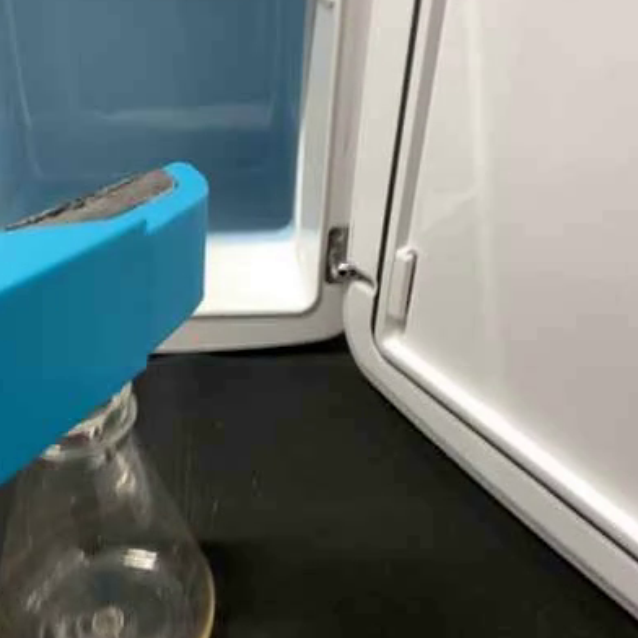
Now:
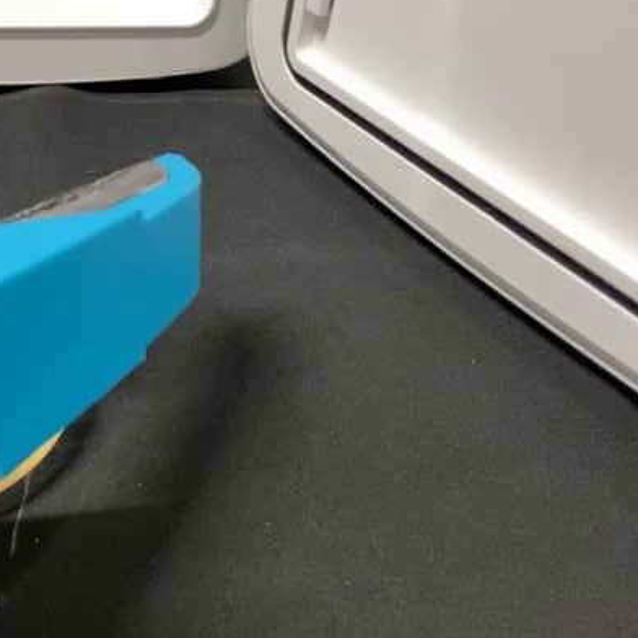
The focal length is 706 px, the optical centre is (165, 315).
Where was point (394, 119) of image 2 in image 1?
[461, 402]
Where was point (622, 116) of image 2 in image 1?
[626, 428]
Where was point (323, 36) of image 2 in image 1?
[402, 332]
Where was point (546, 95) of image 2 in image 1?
[570, 404]
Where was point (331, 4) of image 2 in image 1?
[406, 309]
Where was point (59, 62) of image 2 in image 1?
[198, 337]
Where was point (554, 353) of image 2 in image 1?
[612, 608]
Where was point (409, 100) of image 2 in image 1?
[471, 388]
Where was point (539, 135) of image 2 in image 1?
[571, 432]
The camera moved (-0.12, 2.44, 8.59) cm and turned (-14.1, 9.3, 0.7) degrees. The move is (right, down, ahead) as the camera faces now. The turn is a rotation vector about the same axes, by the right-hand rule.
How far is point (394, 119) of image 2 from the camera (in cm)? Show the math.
In image 1: (461, 402)
Lens distortion: small
Corrected for the turn = (461, 402) rotated by (14.1, -9.3, -0.7) degrees = (333, 224)
Disparity in y = 224 - 119 = 105 px
Pixels from centre = 224 - 315 = -91 px
Depth = (focal length * move down - pixels from centre * move ahead) / disparity = (706 * 2.44 - (-91) * 8.59) / 105 = (1722.64 - (-781.69)) / 105 = 2504.33 / 105 = 23.9 cm
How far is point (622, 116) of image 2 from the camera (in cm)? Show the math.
In image 1: (626, 428)
Lens distortion: too large to triangulate
Depth by eye ≈ 18.3 cm
